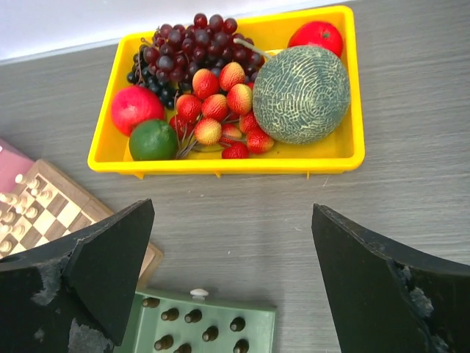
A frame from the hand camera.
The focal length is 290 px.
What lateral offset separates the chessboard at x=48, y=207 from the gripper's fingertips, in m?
0.289 m left
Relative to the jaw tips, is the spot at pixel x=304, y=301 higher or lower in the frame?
Lower
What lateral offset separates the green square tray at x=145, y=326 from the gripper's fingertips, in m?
0.115 m left
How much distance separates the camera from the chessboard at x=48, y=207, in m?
About 0.441 m
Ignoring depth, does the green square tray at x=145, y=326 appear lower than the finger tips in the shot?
Yes
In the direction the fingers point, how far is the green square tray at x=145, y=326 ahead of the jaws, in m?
About 0.006 m
